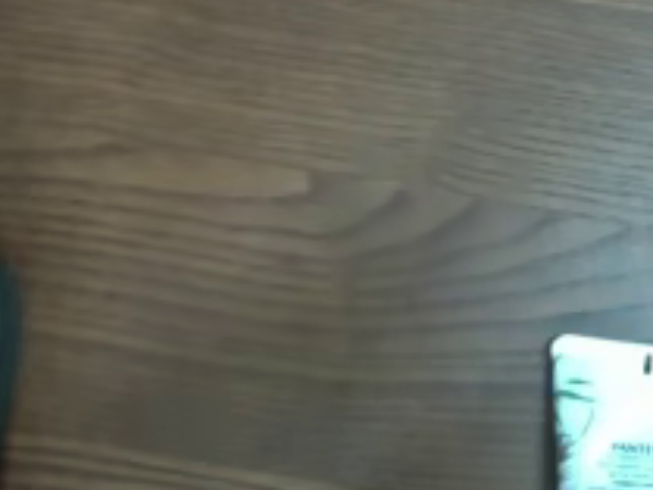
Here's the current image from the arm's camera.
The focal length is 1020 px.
Question: How far into the scene is the surface at (17,263), counting from the camera? A rough figure will do.
Answer: Estimated at 18 in.

Question: depth from camera for the surface at (595,154)
A rough figure will do.
Answer: It's about 16 in away.

Question: So how far away from us is the surface at (554,17) in this picture? A rough figure will do.
Answer: The camera is 16 in from the surface at (554,17).

Question: What is the Euclidean distance between the surface at (595,154) and the surface at (139,1)? A rough figure will do.
Answer: Close to 8 in.

Question: I want to know how far the surface at (139,1) is from the camera. A rough figure will do.
Answer: 18 in from the camera.

Question: Could you estimate how far the surface at (638,326) is from the camera? A rough figure will do.
Answer: It's roughly 16 in from the lens.

Question: Compute the depth of the surface at (335,422) in camera coordinates. A rough figure will do.
Answer: It's about 16 in away.

